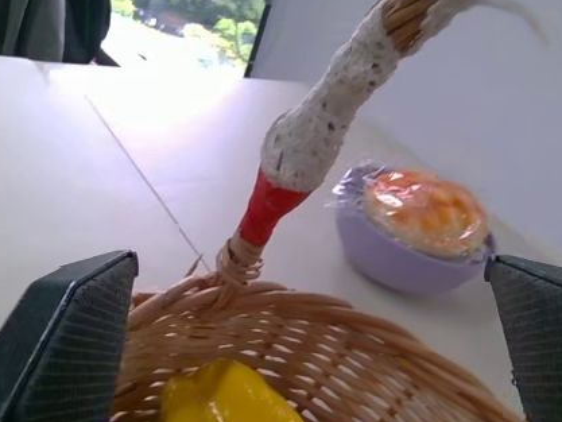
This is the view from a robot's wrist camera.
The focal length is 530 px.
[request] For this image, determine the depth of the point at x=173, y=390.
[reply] 8 inches
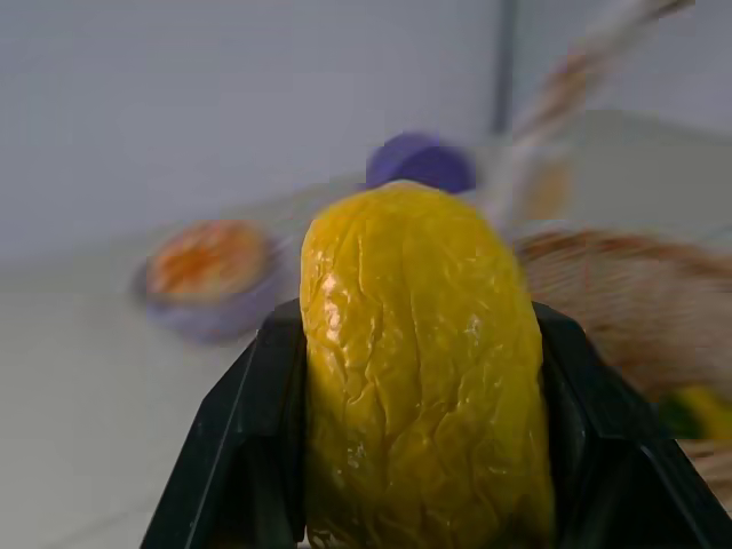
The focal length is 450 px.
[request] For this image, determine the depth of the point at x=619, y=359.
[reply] 12 inches
